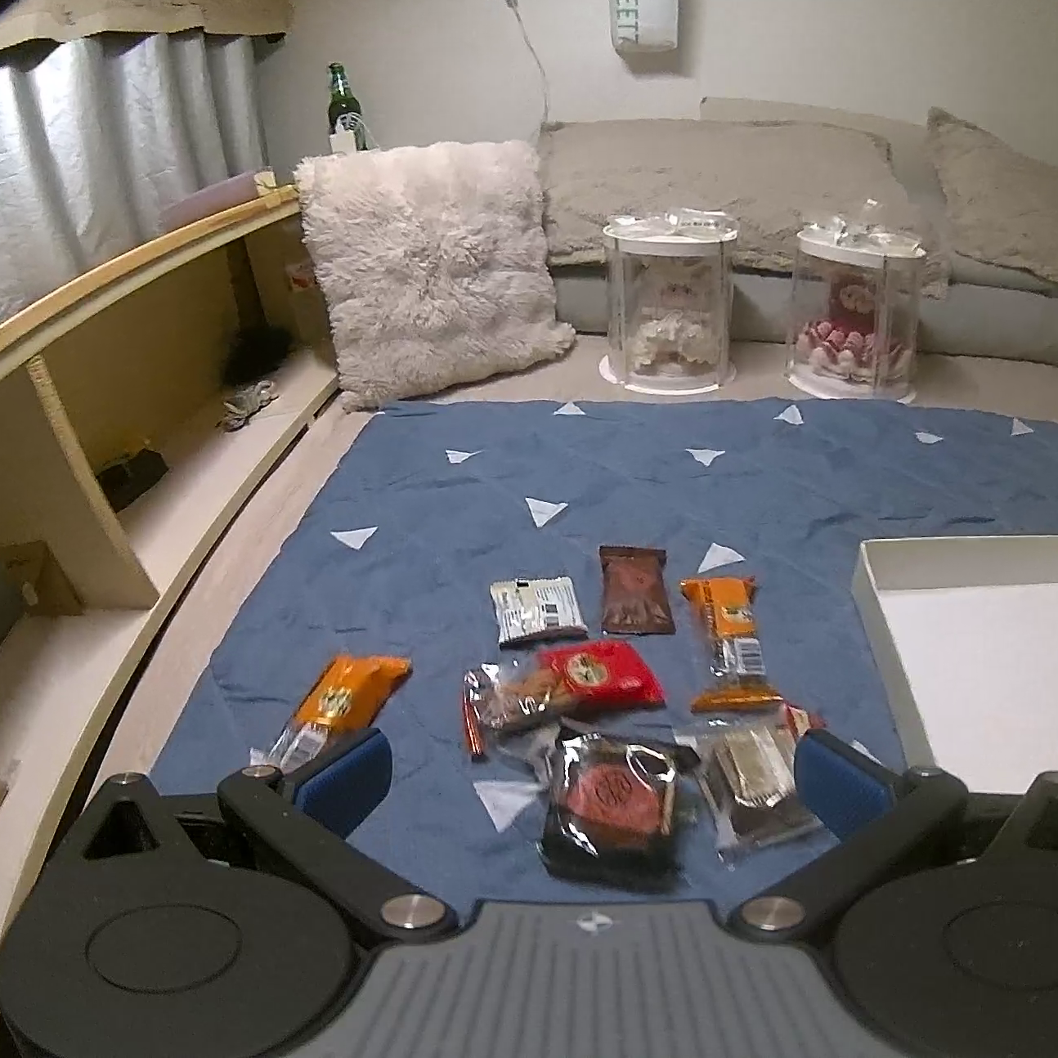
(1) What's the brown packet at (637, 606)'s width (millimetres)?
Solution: about 49mm
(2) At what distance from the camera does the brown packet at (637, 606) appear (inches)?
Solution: about 18.7in
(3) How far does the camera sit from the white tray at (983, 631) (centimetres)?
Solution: about 42.6cm
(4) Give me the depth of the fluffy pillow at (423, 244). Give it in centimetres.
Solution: about 67.1cm
